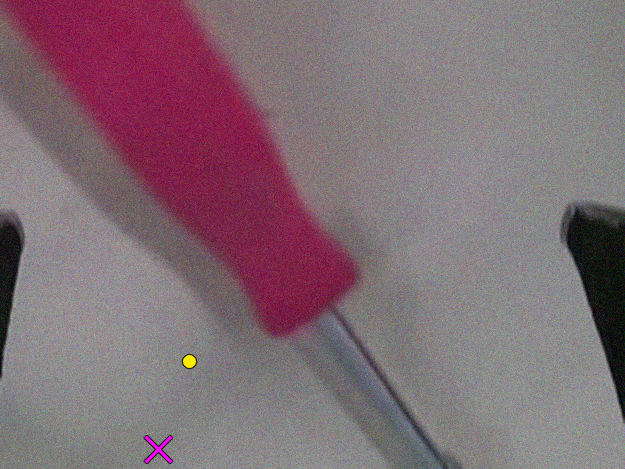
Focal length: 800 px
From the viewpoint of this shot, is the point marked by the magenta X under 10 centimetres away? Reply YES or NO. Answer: NO.
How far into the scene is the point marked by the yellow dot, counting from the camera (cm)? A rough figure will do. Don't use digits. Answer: Fourteen centimetres.
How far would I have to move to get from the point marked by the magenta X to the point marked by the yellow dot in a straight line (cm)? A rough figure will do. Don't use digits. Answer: Two centimetres.
